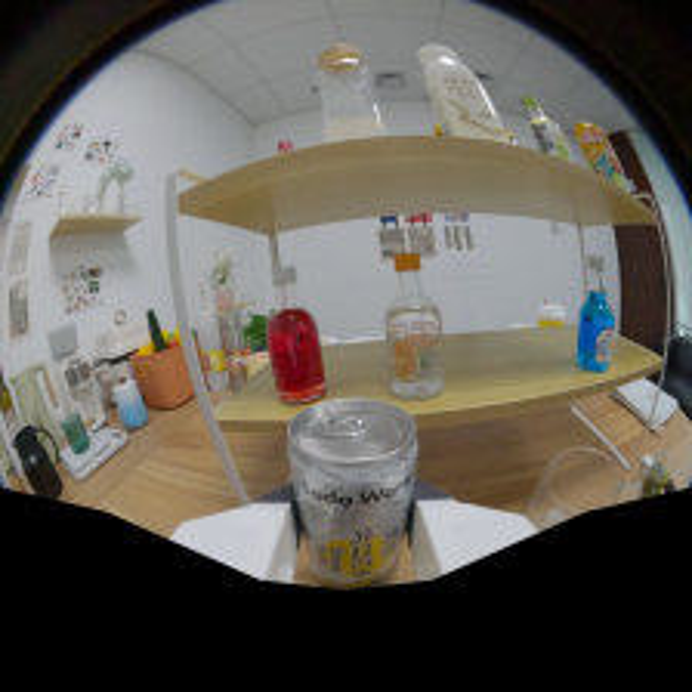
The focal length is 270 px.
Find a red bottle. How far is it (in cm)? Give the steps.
Pixel: (291, 332)
Edges: (271, 337), (317, 332)
Size in the image = sqrt((317 - 271)^2 + (337 - 332)^2) = 46 px
Real size ≈ 3.2 cm
Depth = focal length * real size / size in the image = 270 * 3.2 / 46 = 18.8 cm
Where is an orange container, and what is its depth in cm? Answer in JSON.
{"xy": [162, 378], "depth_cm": 54.0}
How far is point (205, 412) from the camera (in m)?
0.177
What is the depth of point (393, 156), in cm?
12.8
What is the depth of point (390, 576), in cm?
10.8
